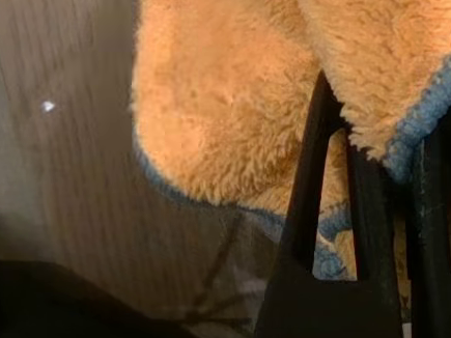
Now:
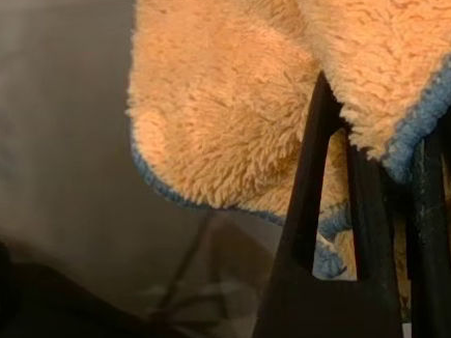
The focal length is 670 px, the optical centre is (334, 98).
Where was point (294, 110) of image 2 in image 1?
moved
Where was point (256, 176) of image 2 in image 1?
moved
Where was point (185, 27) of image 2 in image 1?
moved
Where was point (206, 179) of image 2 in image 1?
moved
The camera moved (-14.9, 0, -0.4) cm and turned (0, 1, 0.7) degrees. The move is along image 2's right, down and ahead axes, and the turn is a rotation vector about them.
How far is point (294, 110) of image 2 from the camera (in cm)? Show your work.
In image 1: it moved, so can't triangulate
Depth by eye ≈ 13.1 cm
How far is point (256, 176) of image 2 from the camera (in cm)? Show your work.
In image 1: it moved, so can't triangulate
Depth by eye ≈ 13.5 cm
